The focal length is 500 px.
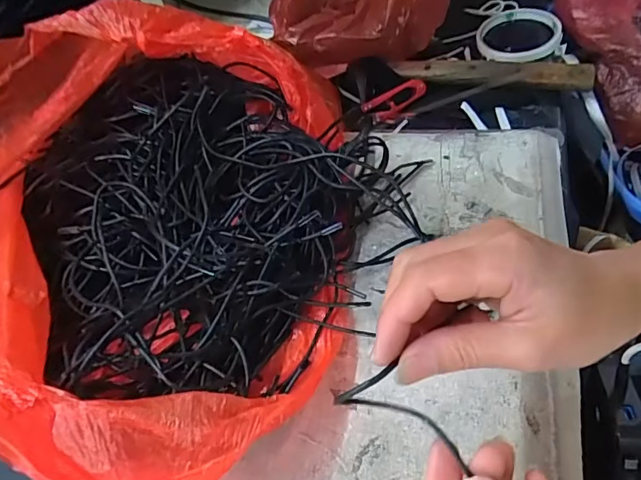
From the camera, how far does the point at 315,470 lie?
284 millimetres

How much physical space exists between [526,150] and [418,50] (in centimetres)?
17.0

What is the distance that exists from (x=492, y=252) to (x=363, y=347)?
0.151 m

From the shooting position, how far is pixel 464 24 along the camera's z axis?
553 mm

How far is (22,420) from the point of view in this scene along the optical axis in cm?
22.1

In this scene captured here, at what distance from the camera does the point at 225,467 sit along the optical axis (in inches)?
9.87

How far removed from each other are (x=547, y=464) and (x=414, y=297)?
144 mm

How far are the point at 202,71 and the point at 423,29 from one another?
0.687 feet

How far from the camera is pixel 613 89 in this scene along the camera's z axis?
0.603 meters

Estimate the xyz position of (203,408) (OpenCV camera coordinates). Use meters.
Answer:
(-0.058, 0.086, 0.260)

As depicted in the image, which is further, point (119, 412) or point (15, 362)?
point (15, 362)

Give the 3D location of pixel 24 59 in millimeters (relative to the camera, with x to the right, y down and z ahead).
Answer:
(-214, -131, 407)

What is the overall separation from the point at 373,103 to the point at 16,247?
1.017 ft

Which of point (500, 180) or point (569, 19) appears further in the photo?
point (569, 19)

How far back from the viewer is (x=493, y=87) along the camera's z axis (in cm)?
46.9

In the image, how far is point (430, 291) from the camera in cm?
19.4

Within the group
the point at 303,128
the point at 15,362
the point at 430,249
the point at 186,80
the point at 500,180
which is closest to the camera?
the point at 430,249

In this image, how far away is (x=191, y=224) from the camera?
0.371 metres

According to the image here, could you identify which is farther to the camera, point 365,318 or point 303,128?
point 303,128

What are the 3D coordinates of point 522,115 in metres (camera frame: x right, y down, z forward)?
(0.191, -0.117, 0.456)

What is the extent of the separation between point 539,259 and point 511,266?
0.043 ft

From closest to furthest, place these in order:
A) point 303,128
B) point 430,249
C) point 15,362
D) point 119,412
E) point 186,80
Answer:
point 430,249
point 119,412
point 15,362
point 303,128
point 186,80

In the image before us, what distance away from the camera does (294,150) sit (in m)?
0.383
